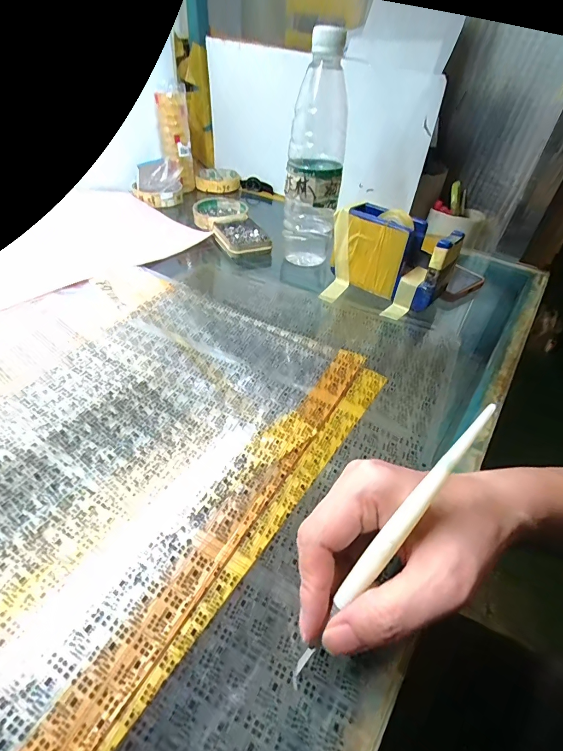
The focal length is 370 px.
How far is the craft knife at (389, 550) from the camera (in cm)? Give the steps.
Edges: (493, 403), (293, 671)
Actual size across the line of sight ≈ 15.3 cm
Apparent size = √((493 - 293)² + (671 - 403)²) = 334 px
Distance = focal length × actual size / apparent size = 370 × 15.3 / 334 = 16.9 cm
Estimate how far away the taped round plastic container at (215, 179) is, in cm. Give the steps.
Edges: (195, 181), (240, 181)
Actual size across the line of sight ≈ 8.7 cm
Apparent size = 240 - 195 = 45 px
Distance = focal length × actual size / apparent size = 370 × 8.7 / 45 = 71.5 cm
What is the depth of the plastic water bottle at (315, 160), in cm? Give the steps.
Edges: (331, 25), (302, 267)
Actual size across the line of sight ≈ 27.8 cm
Apparent size = √((331 - 302)² + (267 - 25)²) = 244 px
Distance = focal length × actual size / apparent size = 370 × 27.8 / 244 = 42.2 cm
